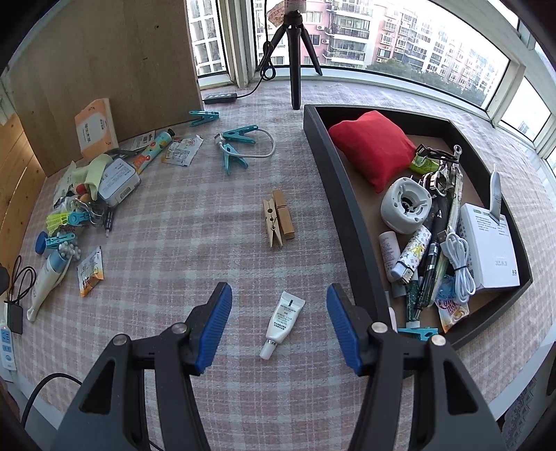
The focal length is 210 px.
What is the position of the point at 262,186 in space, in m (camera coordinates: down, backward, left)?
(-0.058, -0.267, 0.018)

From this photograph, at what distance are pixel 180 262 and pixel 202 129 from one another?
0.783ft

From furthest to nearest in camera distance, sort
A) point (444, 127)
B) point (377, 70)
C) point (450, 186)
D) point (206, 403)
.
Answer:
1. point (377, 70)
2. point (444, 127)
3. point (450, 186)
4. point (206, 403)

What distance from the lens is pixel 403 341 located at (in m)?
0.07

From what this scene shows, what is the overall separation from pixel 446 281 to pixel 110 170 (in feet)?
1.63

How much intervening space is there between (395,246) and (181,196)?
27.1 centimetres

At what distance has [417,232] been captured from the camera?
0.660ft

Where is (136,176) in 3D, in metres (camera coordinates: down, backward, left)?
(-0.083, -0.263, 0.209)

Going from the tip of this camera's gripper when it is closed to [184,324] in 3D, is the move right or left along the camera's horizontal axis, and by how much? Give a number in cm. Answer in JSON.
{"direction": "left", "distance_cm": 3.9}

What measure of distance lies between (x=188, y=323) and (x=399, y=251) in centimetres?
21.2

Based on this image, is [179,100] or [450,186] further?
[179,100]

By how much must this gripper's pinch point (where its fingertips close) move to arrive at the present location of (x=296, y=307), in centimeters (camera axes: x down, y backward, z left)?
(3.6, -6.8, -1.8)

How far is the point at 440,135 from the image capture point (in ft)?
0.96

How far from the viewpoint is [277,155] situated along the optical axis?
11.43 inches

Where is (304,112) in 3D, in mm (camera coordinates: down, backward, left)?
(-176, -279, -41)

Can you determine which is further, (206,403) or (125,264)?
(125,264)

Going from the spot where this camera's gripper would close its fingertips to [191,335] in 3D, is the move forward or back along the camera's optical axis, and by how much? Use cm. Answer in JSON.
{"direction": "back", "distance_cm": 5.8}

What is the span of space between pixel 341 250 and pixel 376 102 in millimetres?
357

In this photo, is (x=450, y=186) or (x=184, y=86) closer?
(x=450, y=186)

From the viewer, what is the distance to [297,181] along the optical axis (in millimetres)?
268

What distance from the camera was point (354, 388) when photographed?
0.16m

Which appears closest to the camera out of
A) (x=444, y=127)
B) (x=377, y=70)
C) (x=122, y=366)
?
(x=122, y=366)

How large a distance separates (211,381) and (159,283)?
124 millimetres

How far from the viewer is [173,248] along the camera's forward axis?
234 millimetres

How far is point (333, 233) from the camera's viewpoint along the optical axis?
23.6 cm

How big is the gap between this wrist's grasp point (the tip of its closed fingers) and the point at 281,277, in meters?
0.09

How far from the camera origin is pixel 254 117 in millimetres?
335
